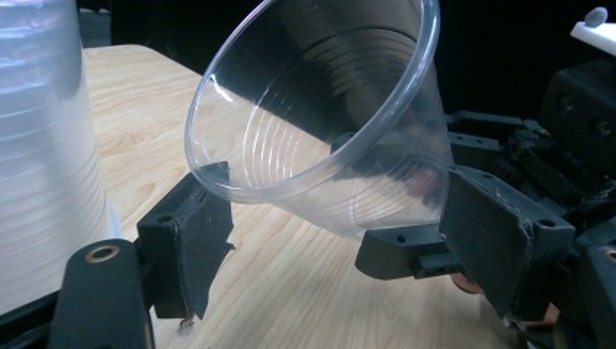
Estimate how far from the lens pixel 22,156 is.
(a) 47 millimetres
(b) 71 millimetres
b
Estimate how far from the lens the cup at 313,124 is.
(a) 130 millimetres
(b) 88 millimetres
a
Estimate how far from the lens pixel 499,176 is.
(a) 167 millimetres
(b) 743 millimetres
(c) 352 millimetres
(d) 1568 millimetres
a
Estimate how far from the lens pixel 93,213 is.
(a) 48 millimetres
(b) 99 millimetres
b
Estimate how far from the lens pixel 257,19 is.
(a) 65 millimetres
(b) 104 millimetres
b
